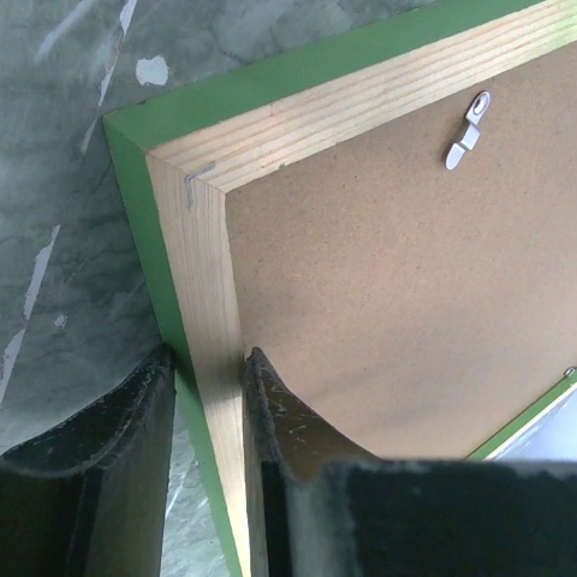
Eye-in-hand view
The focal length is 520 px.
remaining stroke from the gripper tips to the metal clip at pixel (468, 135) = 5 centimetres
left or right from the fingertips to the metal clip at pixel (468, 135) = right
